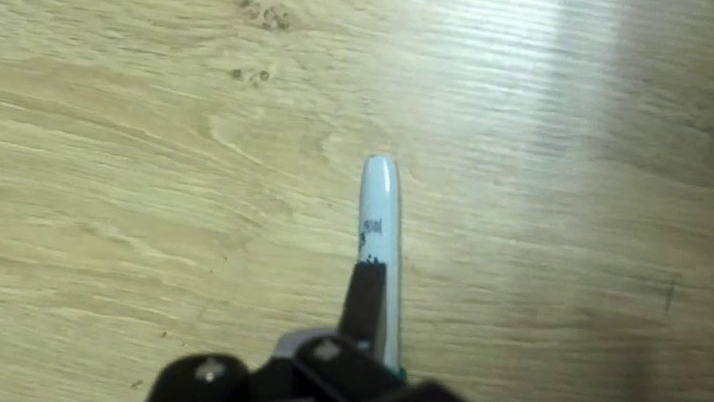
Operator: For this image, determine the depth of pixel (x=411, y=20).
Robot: roughly 276mm
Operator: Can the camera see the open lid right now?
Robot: nope
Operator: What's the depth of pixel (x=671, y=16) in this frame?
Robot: roughly 256mm
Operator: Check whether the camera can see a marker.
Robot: yep
